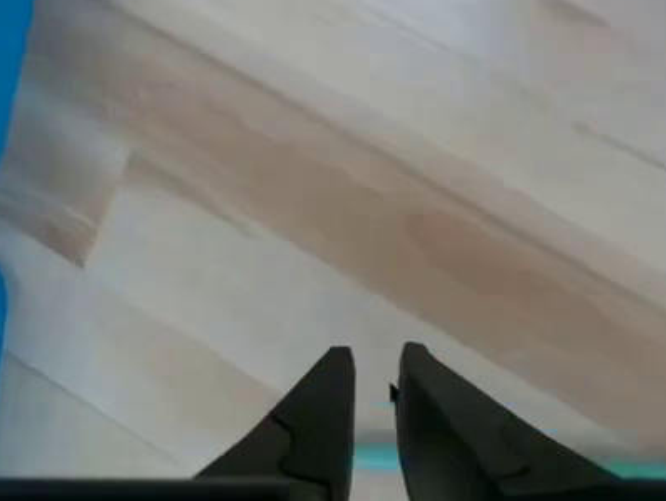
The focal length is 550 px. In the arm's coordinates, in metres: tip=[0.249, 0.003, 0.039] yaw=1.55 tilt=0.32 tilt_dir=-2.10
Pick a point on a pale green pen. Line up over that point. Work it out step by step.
Pale green pen: pixel (370, 461)
Going straight down, the gripper lands at: (404, 313)
Offset right in the picture ≈ -0.009 m
Offset up in the picture ≈ -0.047 m
Picture right, in the arm's axes = (cos(yaw), sin(yaw)) = (cos(1.55), sin(1.55)) = (0.021, 1.000)
Picture up, in the arm's axes = (-sin(yaw), cos(yaw)) = (-1.000, 0.021)
Move = offset right · picture right + offset up · picture up = -0.009 · (0.021, 1.000) + (-0.047) · (-1.000, 0.021) = (0.047, -0.010) m
Target = tip + move = (0.249, 0.003) + (0.047, -0.010) = (0.296, -0.007) m
Distance to move = √(0.047² + (-0.010)²) = 0.048 m
Lined up already (within 0.02 m)? 0.048 ≥ 0.02, so no
